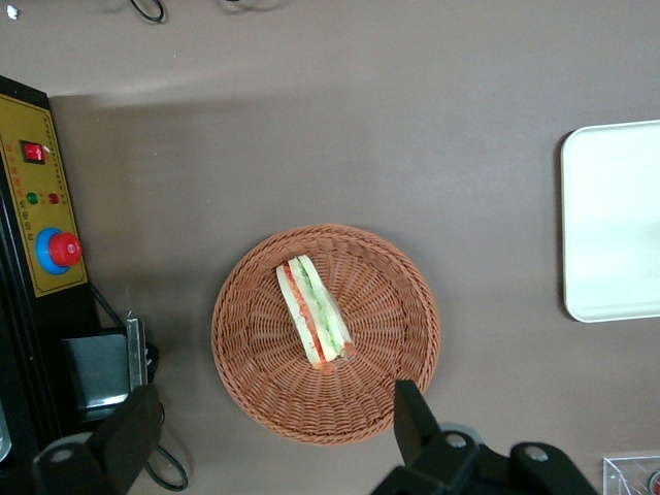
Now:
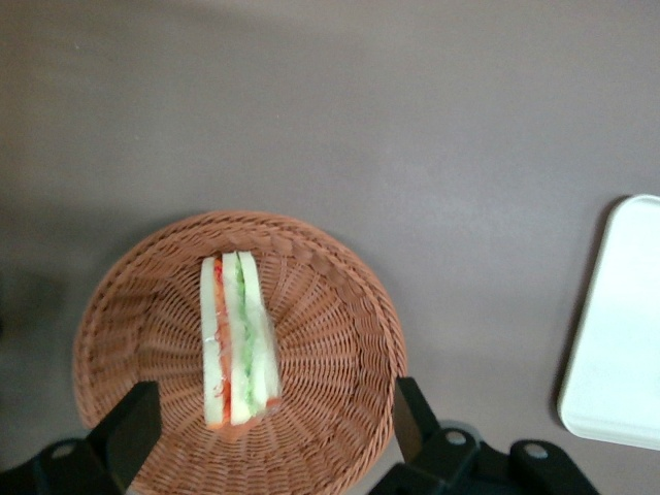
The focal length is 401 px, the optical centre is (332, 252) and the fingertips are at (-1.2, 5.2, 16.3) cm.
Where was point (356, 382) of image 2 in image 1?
[405, 325]
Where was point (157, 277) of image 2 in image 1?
[249, 289]
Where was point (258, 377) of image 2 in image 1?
[334, 330]
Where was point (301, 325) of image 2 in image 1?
[354, 294]
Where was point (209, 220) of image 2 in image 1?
[273, 241]
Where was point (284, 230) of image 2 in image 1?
[323, 233]
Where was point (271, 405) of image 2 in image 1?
[349, 350]
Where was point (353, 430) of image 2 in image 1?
[412, 358]
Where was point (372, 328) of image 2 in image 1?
[404, 283]
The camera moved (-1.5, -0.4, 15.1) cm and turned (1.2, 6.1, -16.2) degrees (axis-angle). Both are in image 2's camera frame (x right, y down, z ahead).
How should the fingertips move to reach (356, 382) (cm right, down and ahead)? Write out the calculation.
In image 1: (405, 325)
Lens distortion: small
Without the rotation = (405, 325) rotated by (-1.2, -6.1, 16.2) degrees = (338, 344)
Parallax in y = 344 − 382 = -38 px
Pixels from centre = 344 − 252 = 92 px
Depth = (focal length × move down − pixels from centre × move ahead) ÷ parallax = (401 × (-0.4) − 92 × 15.1) ÷ (-38) = (-160.4 − 1389.2) ÷ (-38) = -1549.6 ÷ (-38) = 40.8 cm
Right of the camera = (x − centre x) × depth ÷ focal length = (356 − 332) × 40.8 ÷ 401 = 2.4 cm
Down from the camera = (y − centre y) × depth ÷ focal length = (382 − 252) × 40.8 ÷ 401 = 13.2 cm
From the fingertips = (right, down, depth) − fingertips = (2.4, 13.2, 40.8) − (-1.2, 5.2, 16.3) = (3.6, 8.0, 24.5) cm
Between the fingers? no
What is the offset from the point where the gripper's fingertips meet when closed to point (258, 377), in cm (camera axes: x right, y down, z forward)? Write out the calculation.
In image 1: (334, 330)
Lens distortion: small
Without the rotation = (334, 330) rotated by (-1.2, -6.1, 16.2) degrees = (268, 331)
Parallax in y = 331 − 377 = -46 px
Pixels from centre = 331 − 252 = 79 px
Depth = (focal length × move down − pixels from centre × move ahead) ÷ parallax = (401 × (-0.4) − 79 × 15.1) ÷ (-46) = (-160.4 − 1192.9) ÷ (-46) = -1353.3 ÷ (-46) = 29.4 cm
Right of the camera = (x − centre x) × depth ÷ focal length = (258 − 332) × 29.4 ÷ 401 = -5.4 cm
Down from the camera = (y − centre y) × depth ÷ focal length = (377 − 252) × 29.4 ÷ 401 = 9.2 cm
From the fingertips = (right, down, depth) − fingertips = (-5.4, 9.2, 29.4) − (-1.2, 5.2, 16.3) = (-4.2, 4.0, 13.1) cm
Between the fingers? no
